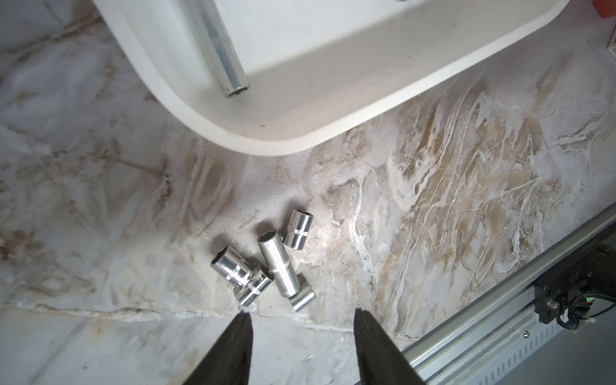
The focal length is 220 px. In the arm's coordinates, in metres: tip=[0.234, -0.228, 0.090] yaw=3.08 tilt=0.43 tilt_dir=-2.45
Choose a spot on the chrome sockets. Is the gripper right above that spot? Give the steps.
Chrome sockets: at (279, 269)
Where the gripper would land: (276, 260)
Gap right in the image ≈ 0.002 m
Gap up in the image ≈ -0.006 m
Image right, in the arm's axes = (cos(yaw), sin(yaw)) = (cos(3.08), sin(3.08)) = (-0.998, 0.062)
Image up, in the arm's axes = (-sin(yaw), cos(yaw)) = (-0.062, -0.998)
Move = gap right * image right + gap up * image up = 0.002 * (-0.998, 0.062) + (-0.006) * (-0.062, -0.998) = (-0.002, 0.006) m
New position = tip + move = (0.234, -0.228) + (-0.002, 0.006) = (0.232, -0.222) m
Distance to move = sqrt((-0.002)^2 + 0.006^2) = 0.006 m
Lined up (within 0.02 m)? 0.006 < 0.02, so yes
